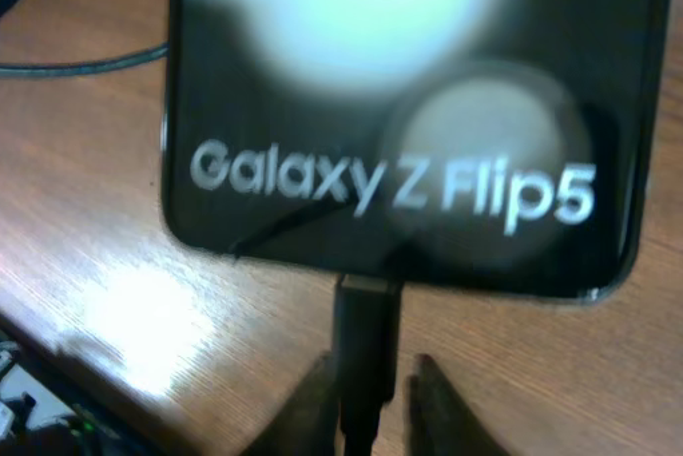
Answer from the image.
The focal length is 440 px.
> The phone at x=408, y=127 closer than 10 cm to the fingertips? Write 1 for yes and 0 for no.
1
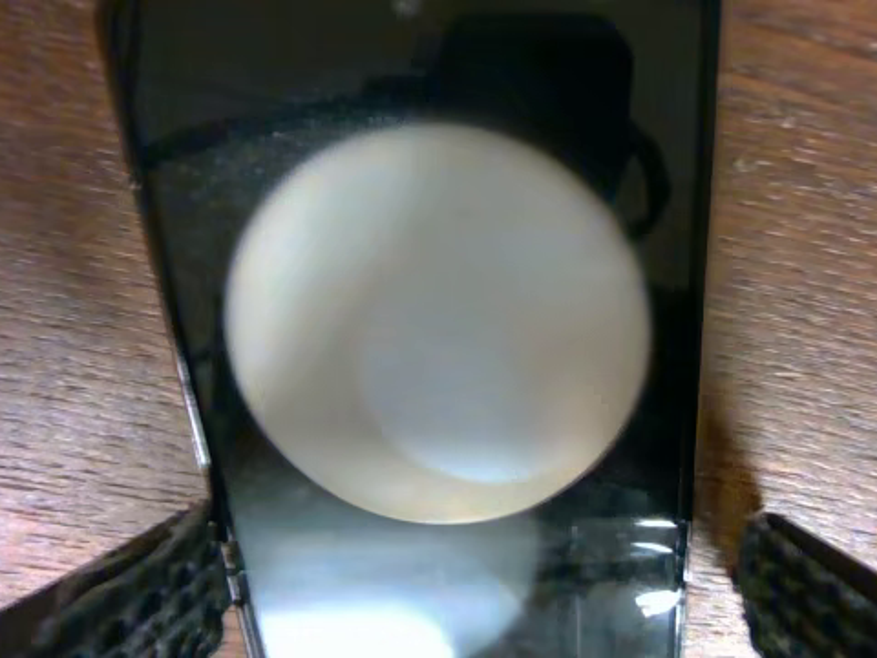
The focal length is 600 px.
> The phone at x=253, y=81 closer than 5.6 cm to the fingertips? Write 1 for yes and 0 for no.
0
